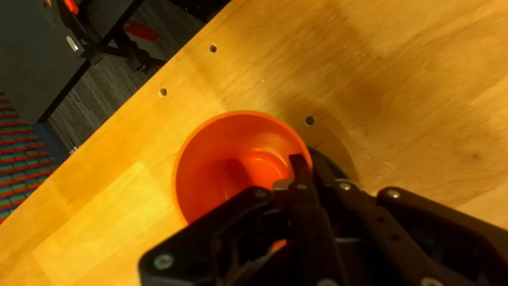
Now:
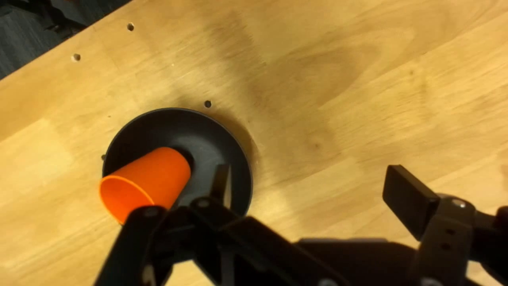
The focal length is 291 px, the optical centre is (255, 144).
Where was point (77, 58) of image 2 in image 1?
[164, 93]
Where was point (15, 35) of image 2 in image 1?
[117, 89]
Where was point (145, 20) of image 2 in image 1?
[227, 37]
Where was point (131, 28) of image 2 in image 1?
[214, 49]
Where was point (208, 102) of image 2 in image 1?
[310, 119]
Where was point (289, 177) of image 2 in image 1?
hidden
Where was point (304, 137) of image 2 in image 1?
[453, 147]
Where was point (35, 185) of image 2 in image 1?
[137, 232]
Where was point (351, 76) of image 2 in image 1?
out of view
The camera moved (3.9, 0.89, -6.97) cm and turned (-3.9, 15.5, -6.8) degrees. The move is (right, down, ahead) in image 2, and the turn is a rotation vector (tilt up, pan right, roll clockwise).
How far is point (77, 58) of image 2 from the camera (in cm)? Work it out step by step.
Same point in image 1: (164, 93)
Lens distortion: small
With the camera's turn undone = (164, 93) rotated by (3.9, -15.5, 6.8) degrees = (74, 47)
Disparity in y = 47 - 58 = -11 px
Pixels from centre = 47 - 144 = -97 px
Depth = (focal length × move down - pixels from centre × move ahead) / disparity = (291 × 0.89 - (-97) × (-6.97)) / (-11) = (258.99 - 676.09) / (-11) = -417.1 / (-11) = 37.9 cm
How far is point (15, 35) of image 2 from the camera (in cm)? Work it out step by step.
Same point in image 1: (117, 89)
Lens distortion: small
With the camera's turn undone = (117, 89) rotated by (3.9, -15.5, 6.8) degrees = (10, 30)
Disparity in x = 10 - 15 = -5 px, too small to triangulate
Estimated depth ≈ 110.4 cm
